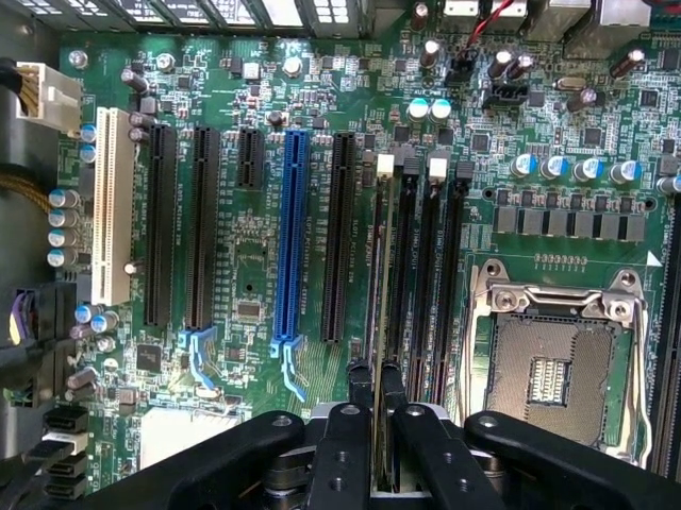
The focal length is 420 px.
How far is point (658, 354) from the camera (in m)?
0.177
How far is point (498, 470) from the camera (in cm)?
9.7
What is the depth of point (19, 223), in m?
0.184
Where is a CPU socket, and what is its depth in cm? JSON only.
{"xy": [552, 360], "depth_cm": 18.0}
